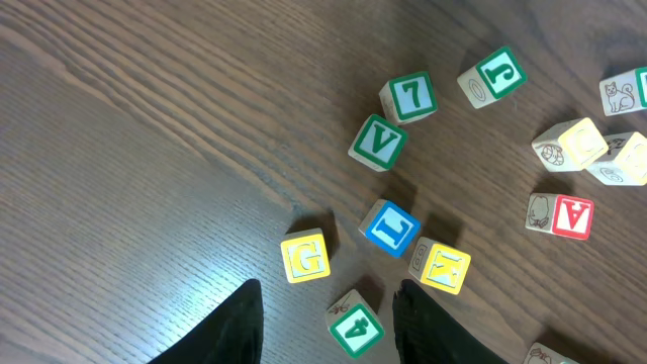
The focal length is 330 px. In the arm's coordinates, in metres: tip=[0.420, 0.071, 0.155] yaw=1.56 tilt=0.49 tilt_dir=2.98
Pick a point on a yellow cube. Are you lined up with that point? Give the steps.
Yellow cube: at (306, 263)
Where the gripper would land: (309, 237)
Error right in the picture ≈ -0.001 m
Error up in the picture ≈ -0.018 m
Picture right, in the arm's axes = (cos(yaw), sin(yaw)) = (cos(1.56), sin(1.56)) = (0.011, 1.000)
Picture up, in the arm's axes = (-sin(yaw), cos(yaw)) = (-1.000, 0.011)
Move = error right × picture right + error up × picture up = -0.001 × (0.011, 1.000) + (-0.018) × (-1.000, 0.011) = (0.018, -0.001) m
Goal = tip + move = (0.420, 0.071) + (0.018, -0.001) = (0.438, 0.070) m
Length of the move = √(0.018² + (-0.001)²) = 0.018 m
Lined up (within 0.02 m)? 0.018 < 0.02, so yes
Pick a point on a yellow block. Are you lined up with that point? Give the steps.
Yellow block: at (448, 261)
Where the gripper would land: (309, 237)
Error right in the picture ≈ 0.099 m
Error up in the picture ≈ -0.017 m
Picture right, in the arm's axes = (cos(yaw), sin(yaw)) = (cos(1.56), sin(1.56)) = (0.011, 1.000)
Picture up, in the arm's axes = (-sin(yaw), cos(yaw)) = (-1.000, 0.011)
Move = error right × picture right + error up × picture up = 0.099 × (0.011, 1.000) + (-0.017) × (-1.000, 0.011) = (0.018, 0.099) m
Goal = tip + move = (0.420, 0.071) + (0.018, 0.099) = (0.438, 0.170) m
Length of the move = √(0.018² + 0.099²) = 0.101 m
Lined up (within 0.02 m)? 0.101 ≥ 0.02, so no
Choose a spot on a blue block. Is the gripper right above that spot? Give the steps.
Blue block: at (394, 228)
Where the gripper would land: (309, 237)
Error right in the picture ≈ 0.060 m
Error up in the picture ≈ 0.007 m
Picture right, in the arm's axes = (cos(yaw), sin(yaw)) = (cos(1.56), sin(1.56)) = (0.011, 1.000)
Picture up, in the arm's axes = (-sin(yaw), cos(yaw)) = (-1.000, 0.011)
Move = error right × picture right + error up × picture up = 0.060 × (0.011, 1.000) + 0.007 × (-1.000, 0.011) = (-0.006, 0.060) m
Goal = tip + move = (0.420, 0.071) + (-0.006, 0.060) = (0.414, 0.131) m
Length of the move = √((-0.006)² + 0.060²) = 0.060 m
Lined up (within 0.02 m)? 0.060 ≥ 0.02, so no
